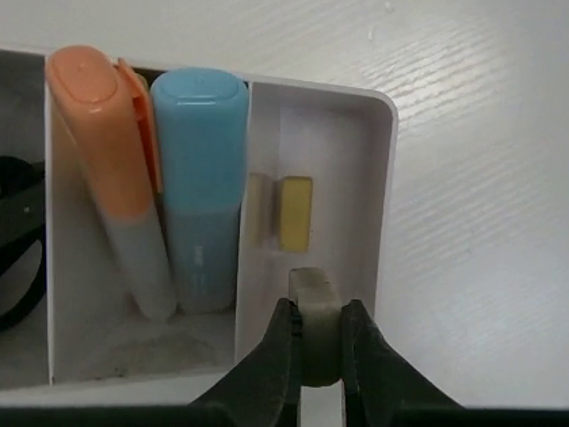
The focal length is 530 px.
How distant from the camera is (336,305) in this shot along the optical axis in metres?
0.134

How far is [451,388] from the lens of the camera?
26.4 centimetres

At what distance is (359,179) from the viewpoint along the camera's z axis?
0.818 feet

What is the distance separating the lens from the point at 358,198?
0.250 metres

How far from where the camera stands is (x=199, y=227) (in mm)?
164

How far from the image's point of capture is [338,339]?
13.1 cm

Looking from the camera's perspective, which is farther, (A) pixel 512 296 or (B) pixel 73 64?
(A) pixel 512 296

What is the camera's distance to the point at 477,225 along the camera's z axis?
252 millimetres

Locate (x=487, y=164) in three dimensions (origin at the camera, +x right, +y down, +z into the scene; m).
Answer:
(0.097, -0.023, 0.248)

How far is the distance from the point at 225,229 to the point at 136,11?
0.136 m

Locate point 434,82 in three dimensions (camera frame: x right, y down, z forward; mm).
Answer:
(70, -61, 245)

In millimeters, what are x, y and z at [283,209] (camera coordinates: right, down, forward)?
(0, -2, 237)

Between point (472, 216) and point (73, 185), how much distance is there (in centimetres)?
17.9

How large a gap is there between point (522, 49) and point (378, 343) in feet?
0.629

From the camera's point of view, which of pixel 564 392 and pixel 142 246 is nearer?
pixel 142 246

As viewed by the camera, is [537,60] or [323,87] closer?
[323,87]

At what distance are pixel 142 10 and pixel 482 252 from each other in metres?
0.196

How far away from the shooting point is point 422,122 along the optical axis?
24.8 cm

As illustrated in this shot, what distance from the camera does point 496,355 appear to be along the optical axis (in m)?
0.260

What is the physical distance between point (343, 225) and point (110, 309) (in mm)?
113

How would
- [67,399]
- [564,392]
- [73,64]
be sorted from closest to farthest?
1. [73,64]
2. [67,399]
3. [564,392]

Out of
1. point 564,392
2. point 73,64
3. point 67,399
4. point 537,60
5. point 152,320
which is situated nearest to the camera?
point 73,64

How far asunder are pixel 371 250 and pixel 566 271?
11.5cm
